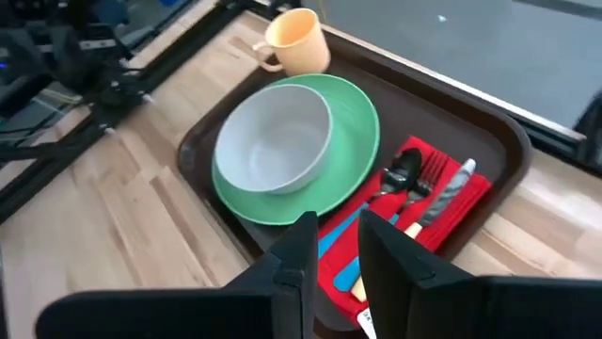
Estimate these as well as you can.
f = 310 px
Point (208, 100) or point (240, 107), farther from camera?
point (208, 100)
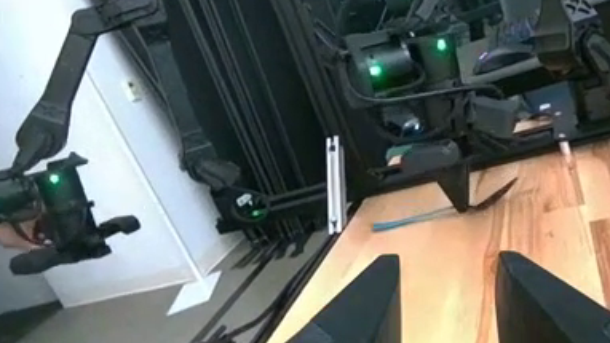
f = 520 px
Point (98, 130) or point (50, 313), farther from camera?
point (50, 313)
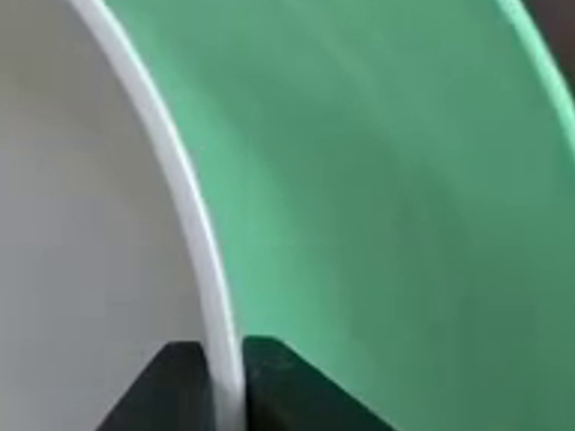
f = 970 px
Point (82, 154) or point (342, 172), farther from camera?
point (342, 172)
